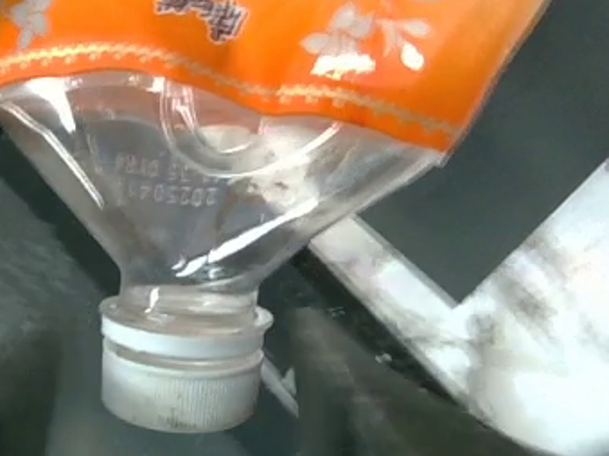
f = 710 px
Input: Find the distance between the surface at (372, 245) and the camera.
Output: 0.391 m
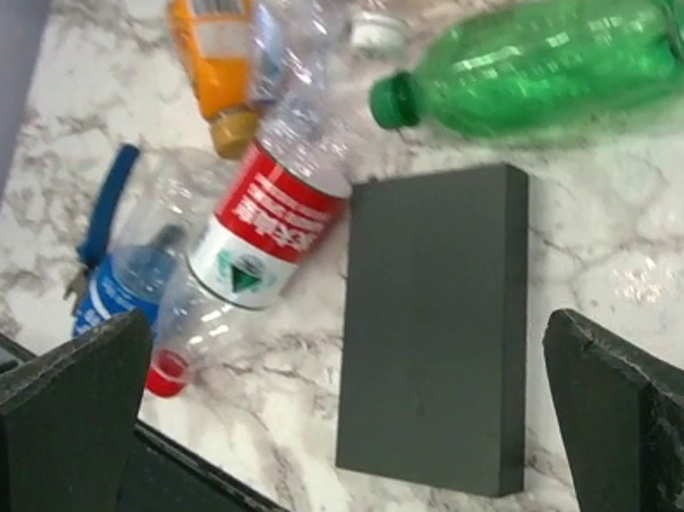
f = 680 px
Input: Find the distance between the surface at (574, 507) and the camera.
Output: 0.307 m
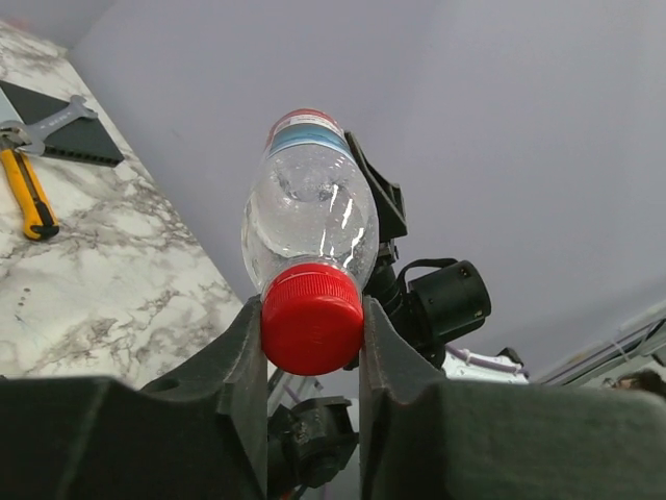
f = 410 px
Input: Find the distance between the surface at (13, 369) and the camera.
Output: 0.350 m
